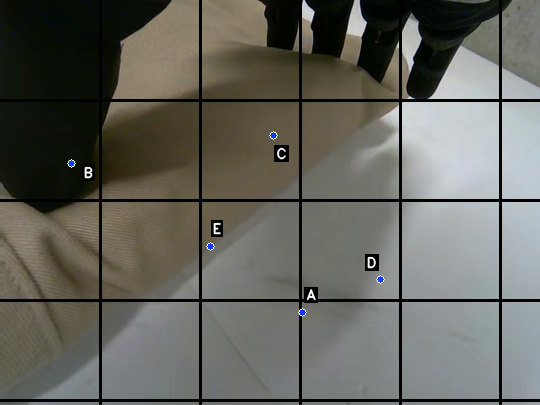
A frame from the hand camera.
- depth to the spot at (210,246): 12.0 centimeters
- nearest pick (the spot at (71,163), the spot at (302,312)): the spot at (71,163)
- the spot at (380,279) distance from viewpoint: 12.8 centimeters
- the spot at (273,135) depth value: 12.2 centimeters
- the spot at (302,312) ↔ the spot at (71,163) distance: 8.0 centimeters
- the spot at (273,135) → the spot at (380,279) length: 6.9 centimeters
